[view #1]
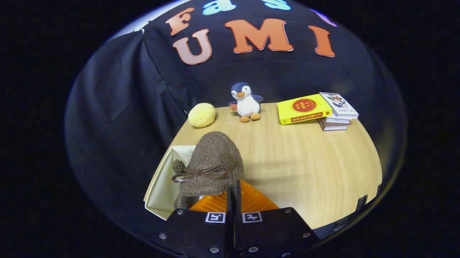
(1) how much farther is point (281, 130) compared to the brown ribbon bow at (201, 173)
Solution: Looks like 37.7 cm.
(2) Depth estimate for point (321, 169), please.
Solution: 31.6 cm.
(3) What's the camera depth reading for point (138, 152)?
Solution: 68.7 cm, roughly.
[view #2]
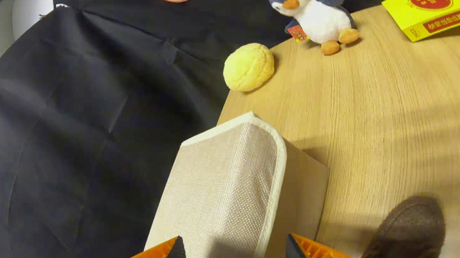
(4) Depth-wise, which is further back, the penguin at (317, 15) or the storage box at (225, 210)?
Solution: the penguin
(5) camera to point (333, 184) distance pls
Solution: It's roughly 26.3 cm from the lens.
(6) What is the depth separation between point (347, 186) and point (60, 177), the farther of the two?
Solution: Something like 40.9 cm.
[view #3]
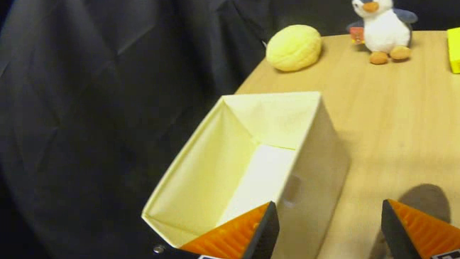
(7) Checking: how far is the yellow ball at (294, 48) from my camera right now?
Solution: 55.2 cm, roughly.
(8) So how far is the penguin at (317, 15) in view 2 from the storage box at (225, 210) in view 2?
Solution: Roughly 46.0 cm in a straight line.
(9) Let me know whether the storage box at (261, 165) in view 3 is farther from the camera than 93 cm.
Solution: Nope
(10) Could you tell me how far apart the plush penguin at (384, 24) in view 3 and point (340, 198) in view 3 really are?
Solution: 44.5 cm or so.
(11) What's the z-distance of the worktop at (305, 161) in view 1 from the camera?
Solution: That's 36.5 cm.
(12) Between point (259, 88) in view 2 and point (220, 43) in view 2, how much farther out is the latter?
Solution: It's 35.1 cm farther away.
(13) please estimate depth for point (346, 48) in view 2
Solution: 37.9 cm or so.
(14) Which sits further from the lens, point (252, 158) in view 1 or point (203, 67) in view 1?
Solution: That would be point (203, 67) in view 1.
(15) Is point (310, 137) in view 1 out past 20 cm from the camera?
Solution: Yep
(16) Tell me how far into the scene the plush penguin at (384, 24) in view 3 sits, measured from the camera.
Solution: Depth: 39.2 cm.
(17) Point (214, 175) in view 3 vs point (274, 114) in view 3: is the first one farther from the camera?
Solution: Yep
